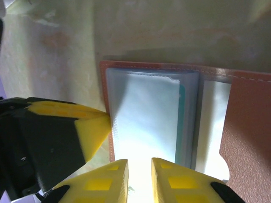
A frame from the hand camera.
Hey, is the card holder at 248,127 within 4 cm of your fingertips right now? No
